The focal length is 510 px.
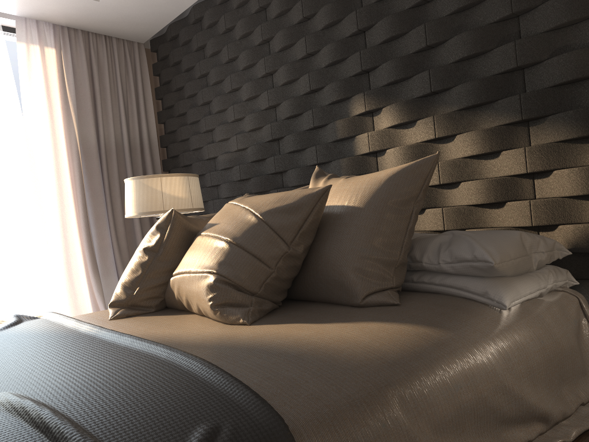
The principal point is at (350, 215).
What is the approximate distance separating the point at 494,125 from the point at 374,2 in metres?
0.89

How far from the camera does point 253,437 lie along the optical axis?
2.68 ft

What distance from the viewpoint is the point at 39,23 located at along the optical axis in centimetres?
365

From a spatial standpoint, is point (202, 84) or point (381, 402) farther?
point (202, 84)

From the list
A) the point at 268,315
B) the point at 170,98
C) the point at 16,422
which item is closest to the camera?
the point at 16,422

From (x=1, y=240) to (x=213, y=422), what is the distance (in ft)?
10.9

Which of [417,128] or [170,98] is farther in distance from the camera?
[170,98]

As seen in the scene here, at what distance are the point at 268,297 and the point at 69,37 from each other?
333cm

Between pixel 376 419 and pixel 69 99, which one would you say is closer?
pixel 376 419

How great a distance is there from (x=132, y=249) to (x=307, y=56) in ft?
7.50

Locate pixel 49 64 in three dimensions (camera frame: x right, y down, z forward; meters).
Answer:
(-2.17, -1.09, 3.66)

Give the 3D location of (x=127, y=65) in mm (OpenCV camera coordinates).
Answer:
(-1834, -1236, 4169)

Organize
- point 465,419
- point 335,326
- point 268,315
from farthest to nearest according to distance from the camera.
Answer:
point 268,315 → point 335,326 → point 465,419

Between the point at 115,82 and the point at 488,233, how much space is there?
3576mm

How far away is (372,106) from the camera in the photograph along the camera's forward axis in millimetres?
2440

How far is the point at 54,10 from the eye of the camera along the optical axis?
3.51 metres

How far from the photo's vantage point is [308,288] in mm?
1712

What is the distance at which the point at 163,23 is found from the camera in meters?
3.91

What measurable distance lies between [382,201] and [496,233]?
0.40 metres

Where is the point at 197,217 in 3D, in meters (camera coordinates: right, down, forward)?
(-0.63, 0.01, 2.08)

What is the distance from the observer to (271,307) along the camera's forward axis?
5.21ft

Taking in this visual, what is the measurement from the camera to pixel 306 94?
2.83 metres

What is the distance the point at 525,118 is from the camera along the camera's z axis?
1.88 meters
